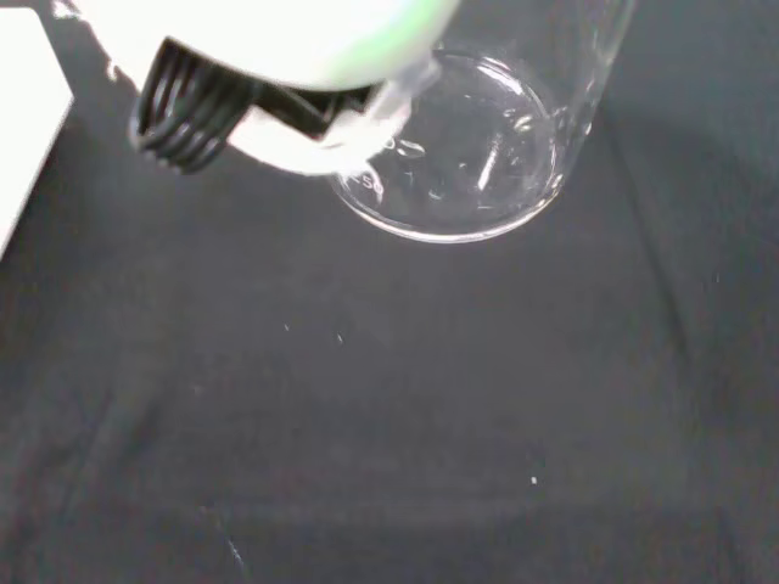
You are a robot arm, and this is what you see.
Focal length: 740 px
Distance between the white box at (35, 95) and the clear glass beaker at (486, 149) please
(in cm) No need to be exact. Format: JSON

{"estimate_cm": 21}

